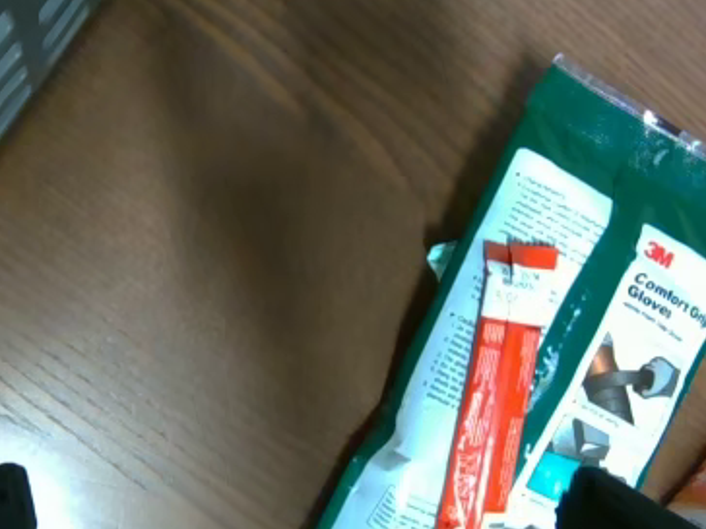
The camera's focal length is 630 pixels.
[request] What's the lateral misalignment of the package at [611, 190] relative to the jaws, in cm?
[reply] 14 cm to the right, more or less.
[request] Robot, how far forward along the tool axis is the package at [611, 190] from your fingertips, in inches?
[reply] 8 in more.
